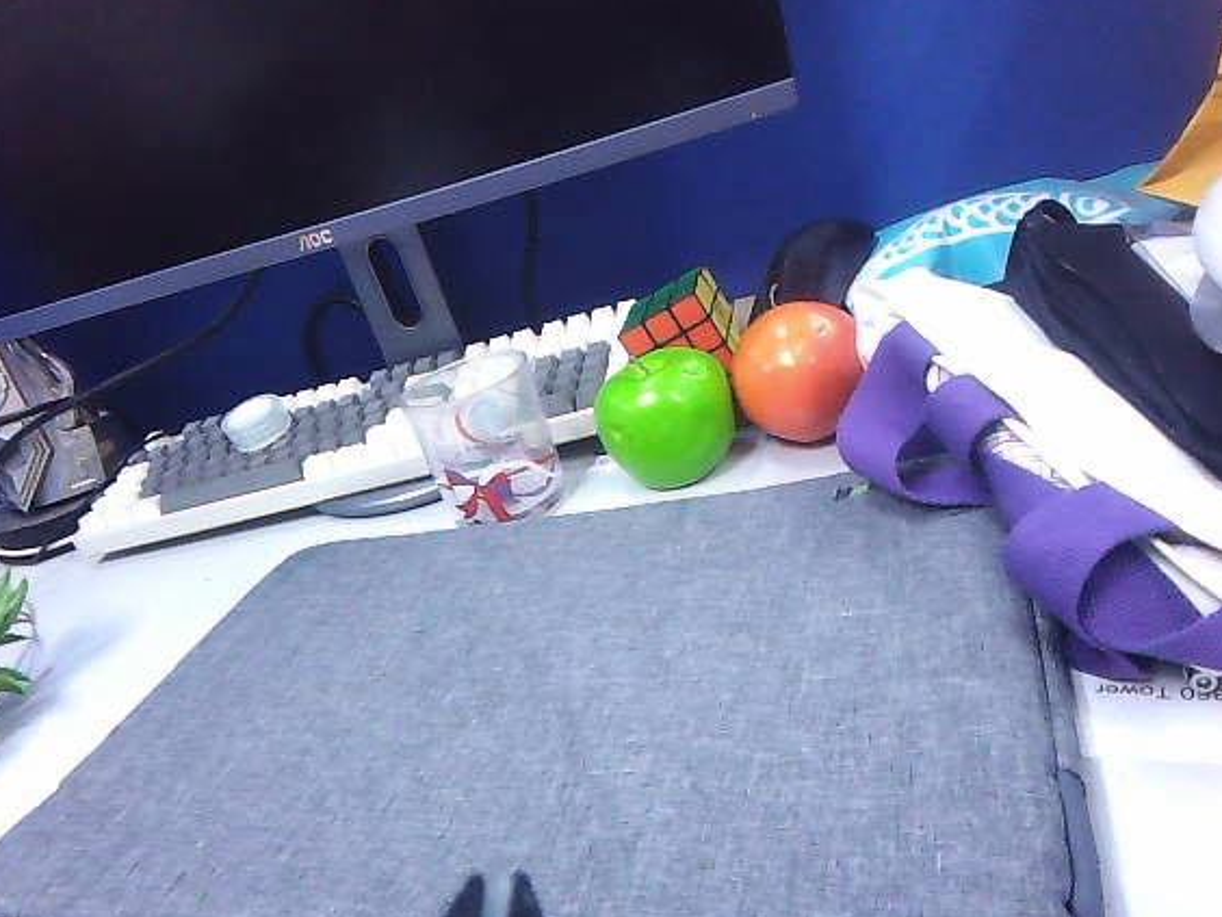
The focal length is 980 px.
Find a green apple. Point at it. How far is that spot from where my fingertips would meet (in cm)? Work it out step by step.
Where the fingertips would meet: pixel (496, 892), depth ≈ 9.6 cm
Green apple: pixel (666, 412), depth ≈ 54.5 cm
Forward = object depth − fingertip depth = 54.5 − 9.6 = 44.9 cm
Right of the fingertips ≈ 5.2 cm
Down from the fingertips ≈ -9.0 cm
Straight-line distance = √(forward² + right² + down²) = √(44.9² + 5.2² + (-9.0)²) = 46.1 cm
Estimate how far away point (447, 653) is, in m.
0.445
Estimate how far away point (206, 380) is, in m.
0.849
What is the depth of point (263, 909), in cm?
33.1
